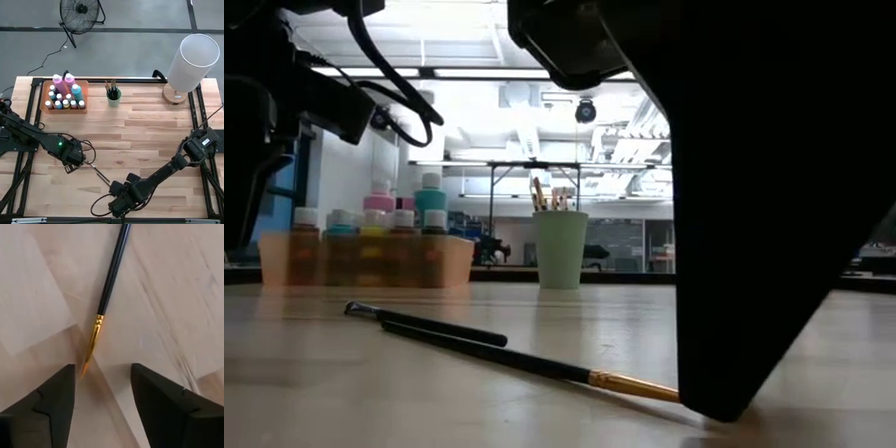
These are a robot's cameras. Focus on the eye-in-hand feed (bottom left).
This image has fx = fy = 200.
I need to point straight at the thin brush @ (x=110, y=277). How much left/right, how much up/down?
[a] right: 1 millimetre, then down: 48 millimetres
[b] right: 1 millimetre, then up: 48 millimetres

b

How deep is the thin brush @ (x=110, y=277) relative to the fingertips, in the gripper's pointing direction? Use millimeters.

5 millimetres

